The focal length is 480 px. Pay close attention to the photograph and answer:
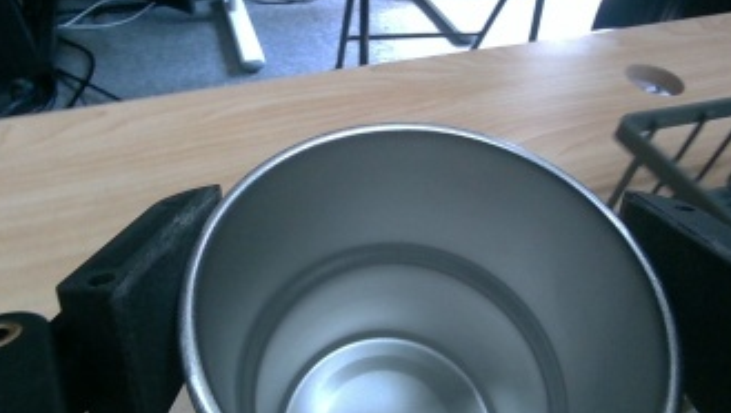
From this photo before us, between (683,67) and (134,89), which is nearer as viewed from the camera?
(683,67)

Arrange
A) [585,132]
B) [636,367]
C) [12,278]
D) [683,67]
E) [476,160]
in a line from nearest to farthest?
[636,367] → [476,160] → [12,278] → [585,132] → [683,67]

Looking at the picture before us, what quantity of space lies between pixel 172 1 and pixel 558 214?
63.84 inches

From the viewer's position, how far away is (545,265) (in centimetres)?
9.2

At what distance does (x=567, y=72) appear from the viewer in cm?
40.9

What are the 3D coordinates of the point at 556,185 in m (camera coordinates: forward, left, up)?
(0.085, -0.034, 0.004)

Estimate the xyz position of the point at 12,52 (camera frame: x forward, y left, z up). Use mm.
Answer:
(1168, 855, 374)

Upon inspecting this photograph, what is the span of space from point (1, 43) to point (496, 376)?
1421 millimetres

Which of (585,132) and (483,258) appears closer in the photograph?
(483,258)

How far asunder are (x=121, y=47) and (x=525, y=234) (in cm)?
171.7

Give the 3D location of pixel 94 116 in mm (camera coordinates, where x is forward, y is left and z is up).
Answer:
(332, 186, 62)

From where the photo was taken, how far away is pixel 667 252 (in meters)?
0.078

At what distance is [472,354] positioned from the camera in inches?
4.34

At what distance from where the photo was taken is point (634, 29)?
473 millimetres

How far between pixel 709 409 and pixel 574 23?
203.2 cm

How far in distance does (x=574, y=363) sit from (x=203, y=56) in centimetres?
161.0

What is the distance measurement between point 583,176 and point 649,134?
12.5 centimetres

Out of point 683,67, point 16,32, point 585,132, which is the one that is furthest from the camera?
point 16,32

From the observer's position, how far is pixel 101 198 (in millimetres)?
280

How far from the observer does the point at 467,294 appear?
108 millimetres

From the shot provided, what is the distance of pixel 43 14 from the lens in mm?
1442

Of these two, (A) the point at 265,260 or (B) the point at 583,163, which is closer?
(A) the point at 265,260

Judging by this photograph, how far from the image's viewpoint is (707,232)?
0.244 feet
